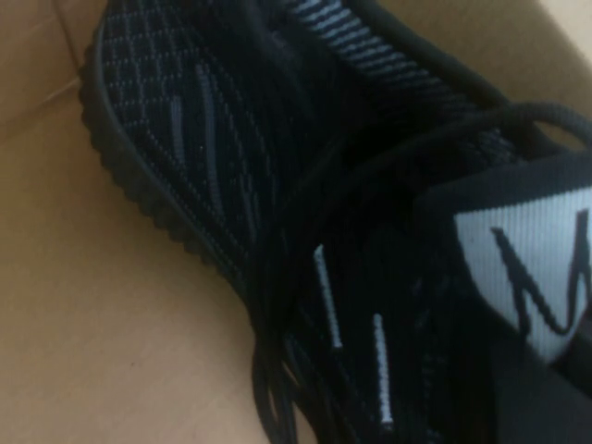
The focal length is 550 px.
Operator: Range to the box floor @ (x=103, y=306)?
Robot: From the lens, the box floor @ (x=103, y=306) is about 228 mm away.
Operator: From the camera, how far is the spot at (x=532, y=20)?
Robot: Relative to the camera, the spot at (x=532, y=20) sits at a depth of 167 mm.
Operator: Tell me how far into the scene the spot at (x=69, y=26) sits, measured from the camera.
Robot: The distance between the camera and the spot at (x=69, y=26) comes out to 227 mm.
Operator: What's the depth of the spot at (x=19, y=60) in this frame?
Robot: The distance between the camera and the spot at (x=19, y=60) comes out to 224 mm.
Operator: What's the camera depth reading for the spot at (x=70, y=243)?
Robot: The spot at (x=70, y=243) appears at a camera distance of 232 mm.
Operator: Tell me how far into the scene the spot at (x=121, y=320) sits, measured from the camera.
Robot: Relative to the camera, the spot at (x=121, y=320) sits at a depth of 228 mm.
